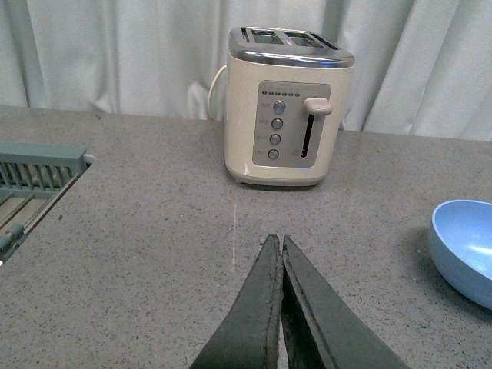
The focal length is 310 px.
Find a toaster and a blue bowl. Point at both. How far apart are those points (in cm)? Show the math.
Toaster: at (289, 76), depth ≈ 35.6 cm
Blue bowl: at (460, 230), depth ≈ 36.6 cm
Gap in the image plane ≈ 27.5 cm
Depth gap = 36.6 - 35.6 = 1.0 cm
Total distance = sqrt(gap in the image plane^2 + depth gap^2) = sqrt(27.5^2 + 1.0^2) = 27.5 cm
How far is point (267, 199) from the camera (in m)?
0.43
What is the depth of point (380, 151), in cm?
60.0
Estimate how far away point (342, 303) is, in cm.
7.0
